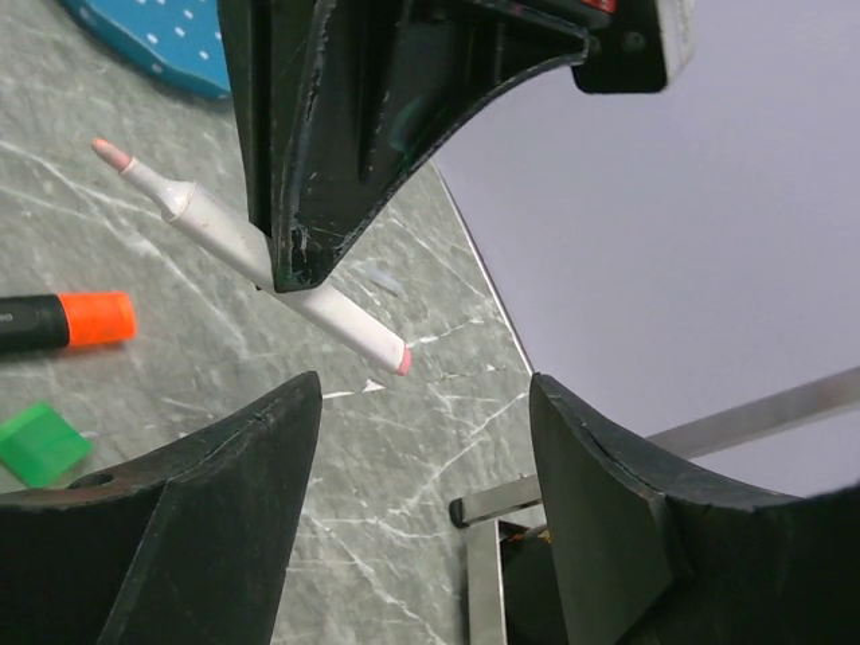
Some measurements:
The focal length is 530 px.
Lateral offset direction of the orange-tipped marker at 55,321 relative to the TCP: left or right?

Left

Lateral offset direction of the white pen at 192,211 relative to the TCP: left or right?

Left

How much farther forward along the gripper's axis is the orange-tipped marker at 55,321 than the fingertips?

Approximately 7.3 centimeters

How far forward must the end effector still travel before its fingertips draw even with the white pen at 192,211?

Approximately 1.6 centimeters

